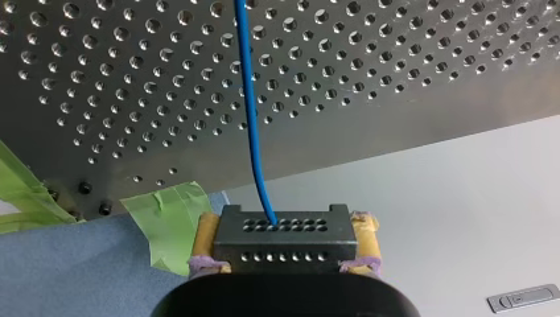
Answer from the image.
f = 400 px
The distance from the camera to the spot at pixel (x=320, y=45) is 26.4 cm.
Between the spot at pixel (x=451, y=20) and the spot at pixel (x=320, y=45), the distance is 8.6 cm.
The spot at pixel (x=453, y=196) has a depth from the camera of 48.3 cm.
Measured point to point, the spot at pixel (x=330, y=164) and the spot at pixel (x=56, y=173) are 22.2 cm apart.
From the viewpoint of this photo, the spot at pixel (x=87, y=148) is 30.0 cm away.
